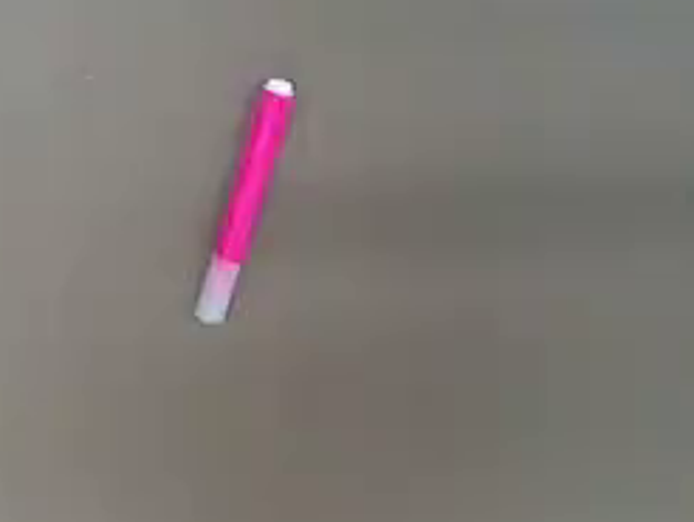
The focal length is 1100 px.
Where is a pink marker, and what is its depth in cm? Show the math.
Location: (275, 105)
Edges: (210, 322), (282, 81)
Apparent size = √((282 - 210)² + (322 - 81)²) = 252 px
Real size ≈ 13.2 cm
Depth = focal length · real size / apparent size = 1100 · 13.2 / 252 = 57.6 cm
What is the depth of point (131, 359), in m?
0.597
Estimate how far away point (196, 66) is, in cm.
55.2
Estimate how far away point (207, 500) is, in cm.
62.5
